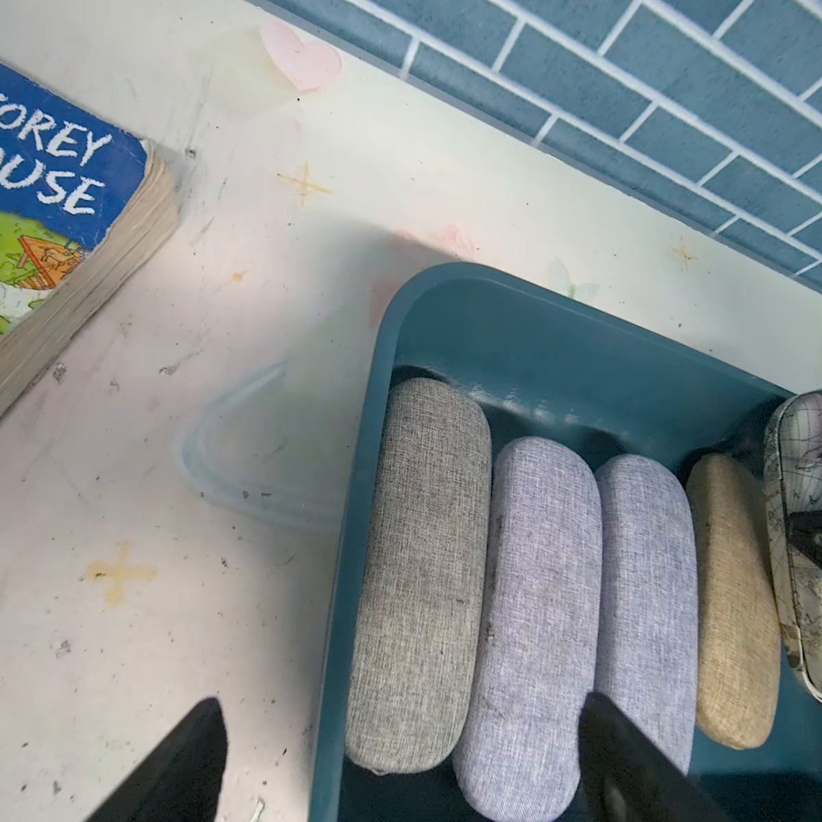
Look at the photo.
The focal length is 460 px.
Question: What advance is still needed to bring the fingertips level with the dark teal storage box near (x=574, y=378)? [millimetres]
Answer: Around 183 mm.

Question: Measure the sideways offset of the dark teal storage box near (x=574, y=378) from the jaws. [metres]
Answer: Right 0.097 m.

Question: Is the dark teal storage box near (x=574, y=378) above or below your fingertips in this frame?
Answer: Above.

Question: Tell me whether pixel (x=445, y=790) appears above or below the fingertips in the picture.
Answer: Below.

